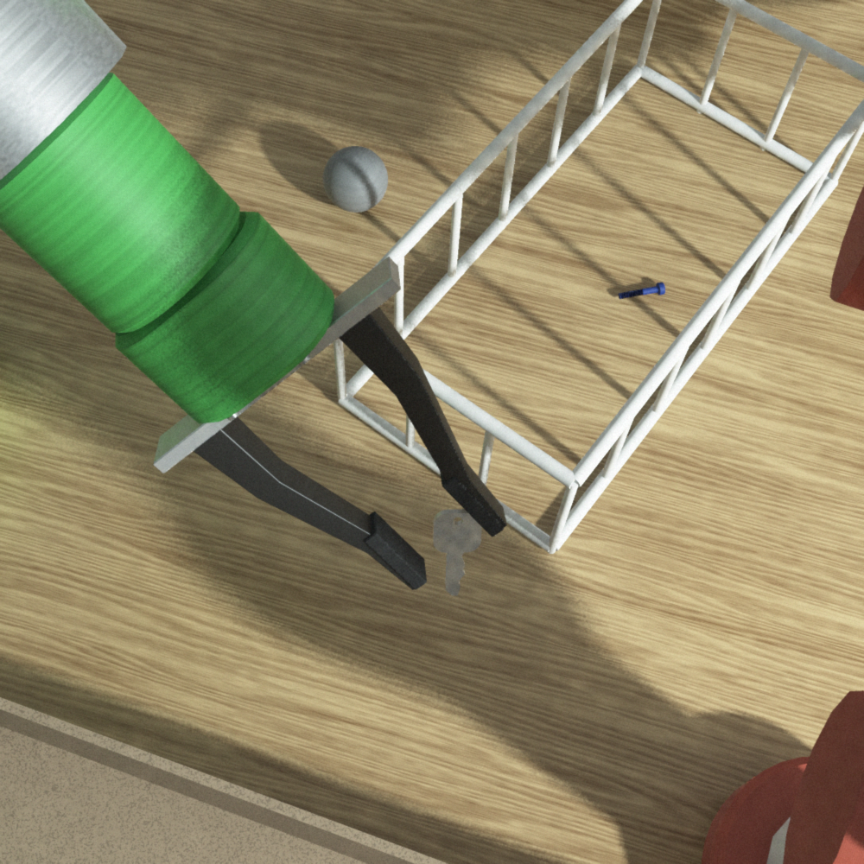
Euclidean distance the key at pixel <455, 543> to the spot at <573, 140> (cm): 37.3
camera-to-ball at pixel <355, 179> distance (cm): 73.0
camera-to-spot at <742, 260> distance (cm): 63.9
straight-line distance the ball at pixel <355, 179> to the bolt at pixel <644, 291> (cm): 18.6
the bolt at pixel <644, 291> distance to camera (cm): 73.8
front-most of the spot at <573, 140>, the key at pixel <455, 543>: key at pixel <455, 543>
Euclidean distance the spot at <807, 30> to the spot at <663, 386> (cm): 32.7
